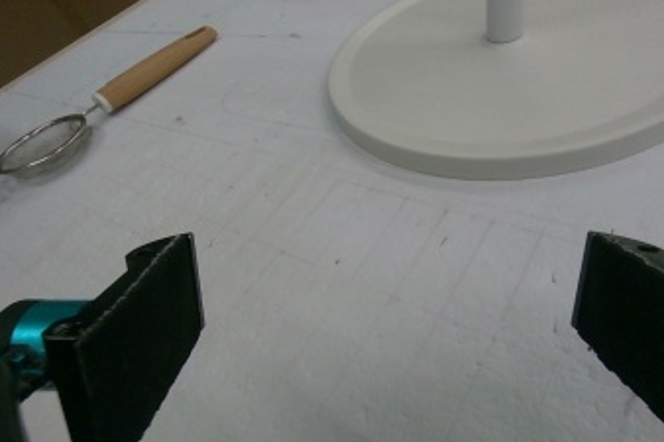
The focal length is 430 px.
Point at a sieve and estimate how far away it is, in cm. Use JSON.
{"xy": [34, 156], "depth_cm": 33.1}
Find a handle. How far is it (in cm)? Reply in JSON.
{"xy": [158, 65], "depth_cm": 35.3}
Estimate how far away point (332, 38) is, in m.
0.325
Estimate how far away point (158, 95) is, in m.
0.343
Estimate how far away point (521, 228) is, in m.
0.165
